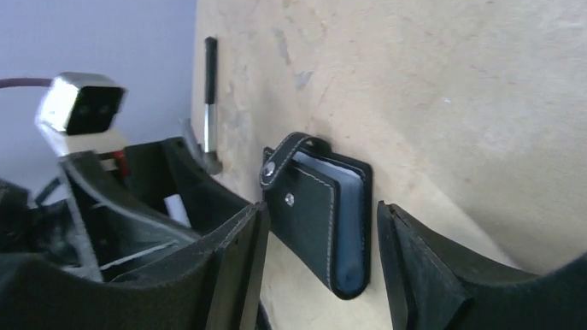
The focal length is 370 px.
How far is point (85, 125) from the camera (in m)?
0.279
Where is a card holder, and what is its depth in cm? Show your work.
Pixel: (314, 180)
Opposite edges: (313, 273), (317, 138)
Span in the image = √((317 - 313)² + (273 - 138)²) = 135 px
Actual span ≈ 8.2 cm
Depth = focal length × actual span / span in the image = 370 × 8.2 / 135 = 22.5 cm
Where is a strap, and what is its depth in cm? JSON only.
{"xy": [297, 139], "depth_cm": 23.4}
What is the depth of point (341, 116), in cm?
22.6
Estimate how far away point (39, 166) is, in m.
0.593
